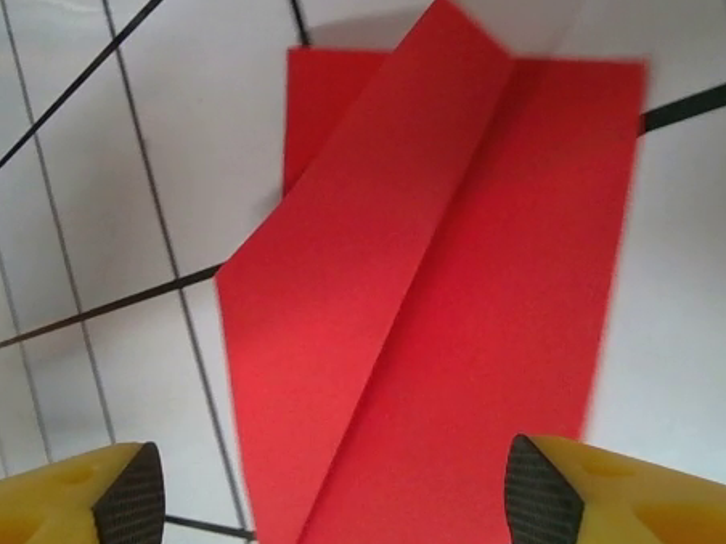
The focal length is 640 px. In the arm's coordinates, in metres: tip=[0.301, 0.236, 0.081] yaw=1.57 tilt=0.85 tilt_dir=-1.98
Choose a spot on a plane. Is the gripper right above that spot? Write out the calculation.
Plane: pixel (434, 328)
Going straight down, the gripper lands at: (559, 353)
Offset right in the picture ≈ -0.033 m
Offset up in the picture ≈ 0.000 m
Picture right, in the arm's axes = (cos(yaw), sin(yaw)) = (cos(1.57), sin(1.57)) = (0.001, 1.000)
Picture up, in the arm's axes = (-sin(yaw), cos(yaw)) = (-1.000, 0.001)
Move = offset right × picture right + offset up × picture up = -0.033 × (0.001, 1.000) + 0.000 × (-1.000, 0.001) = (0.000, -0.033) m
Target = tip + move = (0.301, 0.236) + (0.000, -0.033) = (0.301, 0.203) m
Distance to move = √(0.000² + (-0.033)²) = 0.033 m
Lined up (within 0.02 m)? 0.033 ≥ 0.02, so no
